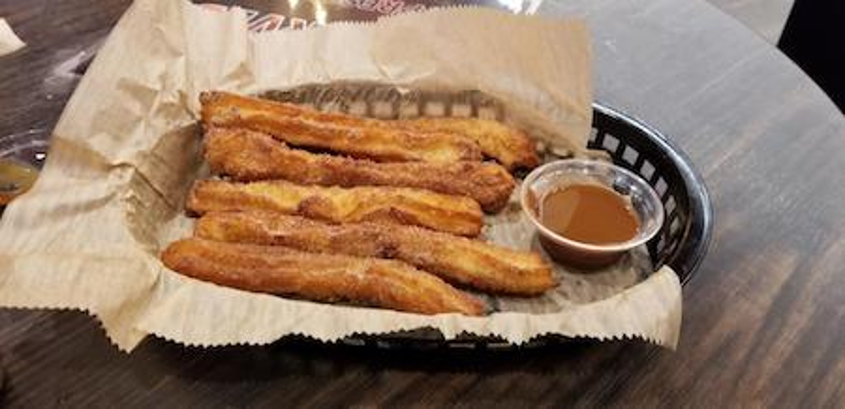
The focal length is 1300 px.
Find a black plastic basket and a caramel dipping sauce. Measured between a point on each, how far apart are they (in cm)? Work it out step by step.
Black plastic basket: at (603, 136), depth: about 64.9 cm
Caramel dipping sauce: at (590, 211), depth: about 60.6 cm
Difference in the image plane: about 3.9 cm
Depth difference = 64.9 - 60.6 = 4.3 cm
Distance = sqrt(difference in the image plane^2 + depth difference^2) = sqrt(3.9^2 + 4.3^2) = 5.8 cm
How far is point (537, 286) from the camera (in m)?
0.57
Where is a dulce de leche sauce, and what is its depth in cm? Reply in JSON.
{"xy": [588, 214], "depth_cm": 60.4}
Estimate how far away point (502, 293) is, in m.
0.57
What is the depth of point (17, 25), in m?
0.70
